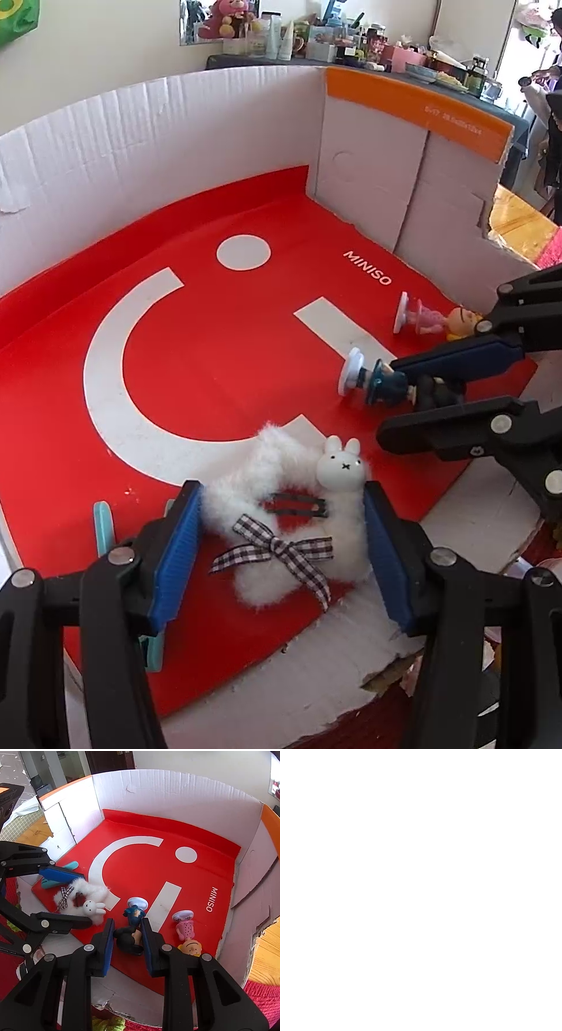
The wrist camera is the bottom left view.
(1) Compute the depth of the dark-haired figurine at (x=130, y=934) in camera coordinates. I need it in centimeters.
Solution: The camera is 10.4 cm from the dark-haired figurine at (x=130, y=934).
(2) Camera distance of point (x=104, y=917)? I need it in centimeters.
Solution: I'd estimate 13.6 cm.
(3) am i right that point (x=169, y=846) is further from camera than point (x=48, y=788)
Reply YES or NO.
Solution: NO
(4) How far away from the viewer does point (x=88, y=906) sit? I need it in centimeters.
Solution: I'd say 11.9 cm.
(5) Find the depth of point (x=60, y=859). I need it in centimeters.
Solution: That's 19.4 cm.
